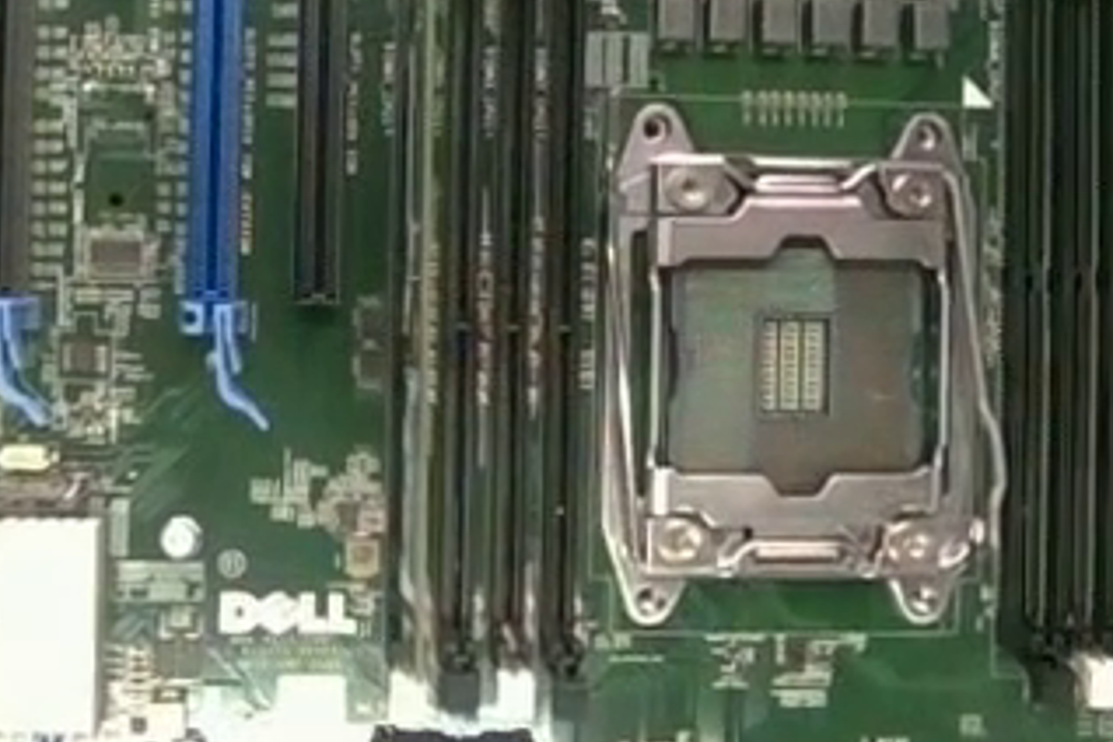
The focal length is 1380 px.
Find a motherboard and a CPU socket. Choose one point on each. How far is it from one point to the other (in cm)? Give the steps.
Motherboard: pixel (453, 180), depth ≈ 27.7 cm
CPU socket: pixel (796, 414), depth ≈ 27.9 cm
Difference in the image plane ≈ 8.4 cm
Depth difference = 27.9 − 27.7 = 0.2 cm
Distance = √(difference in the image plane² + depth difference²) = √(8.4² + 0.2²) = 8.4 cm
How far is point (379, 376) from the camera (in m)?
0.28
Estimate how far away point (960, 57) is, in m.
0.29
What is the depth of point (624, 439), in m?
0.28
